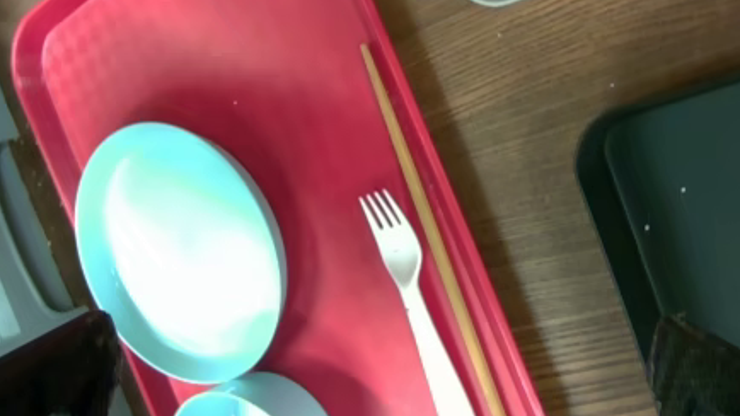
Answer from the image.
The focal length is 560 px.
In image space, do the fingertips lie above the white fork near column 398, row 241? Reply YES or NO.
NO.
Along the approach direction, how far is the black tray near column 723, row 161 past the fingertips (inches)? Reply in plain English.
Looking down the gripper's axis, the fingertips are behind the black tray near column 723, row 161 by 5.8 in.
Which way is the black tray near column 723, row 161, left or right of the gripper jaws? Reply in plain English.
To center on the black tray near column 723, row 161, the arm must translate right.
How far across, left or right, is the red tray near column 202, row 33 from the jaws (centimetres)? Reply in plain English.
Measured left/right from the fingertips, the red tray near column 202, row 33 sits 11.9 cm to the left.
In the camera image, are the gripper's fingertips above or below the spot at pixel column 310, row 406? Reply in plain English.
In the camera image, the gripper's fingertips are above the spot at pixel column 310, row 406.
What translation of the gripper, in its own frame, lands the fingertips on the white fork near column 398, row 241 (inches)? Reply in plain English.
The hand-frame displacement from the fingertips to the white fork near column 398, row 241 is 0.3 in to the right, 4.5 in down and 7.5 in forward.
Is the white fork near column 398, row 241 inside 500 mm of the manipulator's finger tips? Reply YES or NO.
YES.
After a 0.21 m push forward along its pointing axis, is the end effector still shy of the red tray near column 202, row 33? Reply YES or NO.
YES.
